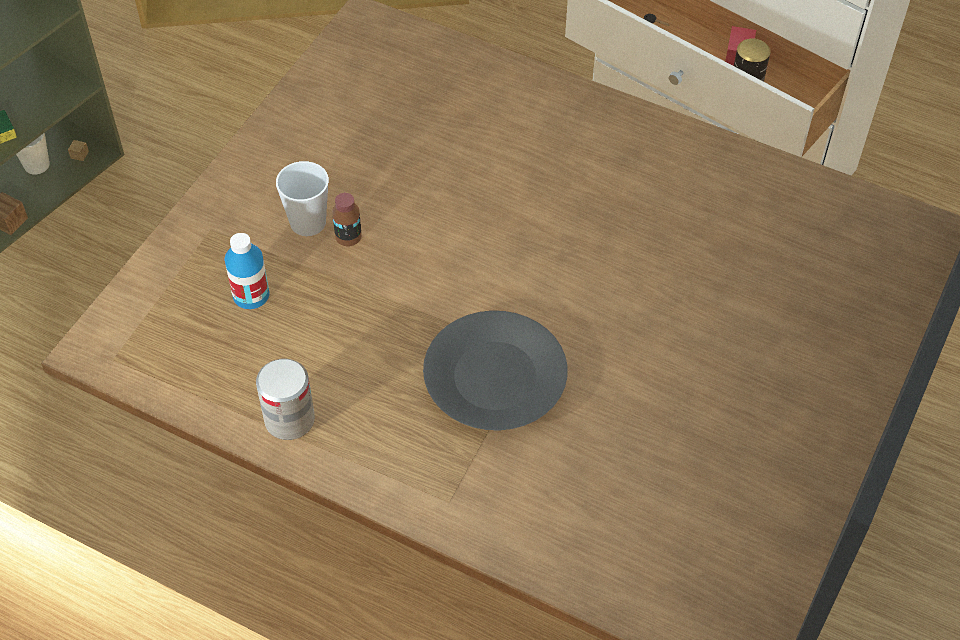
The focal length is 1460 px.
What's the z-distance of the can @ (285, 399) from the camera?

About 204 centimetres.

Now find how far the spot at (540, 398) is from the can @ (285, 399).

Roughly 38 centimetres.

300 centimetres — is the bottle @ (246, 273) closer than that to the camera? Yes or no?

yes

Estimate how far from the lens the spot at (950, 445) is.

287 centimetres.

please estimate depth for the spot at (311, 213)

I'd estimate 230 centimetres.

